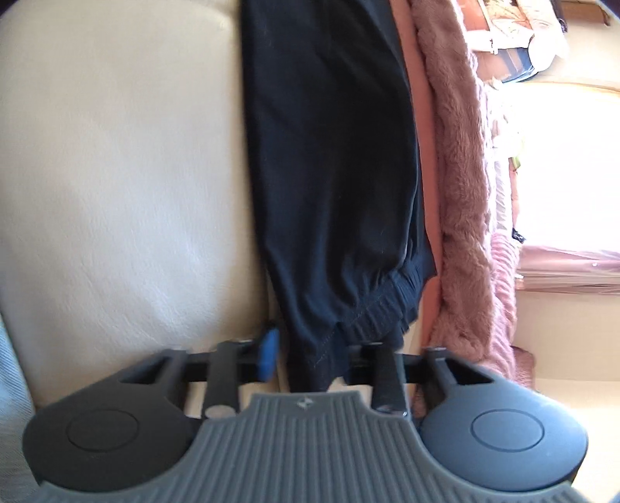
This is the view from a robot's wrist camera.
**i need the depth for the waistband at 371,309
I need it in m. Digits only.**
0.216

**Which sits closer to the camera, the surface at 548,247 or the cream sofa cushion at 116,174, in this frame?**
cream sofa cushion at 116,174

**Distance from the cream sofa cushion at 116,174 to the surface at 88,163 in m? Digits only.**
0.013

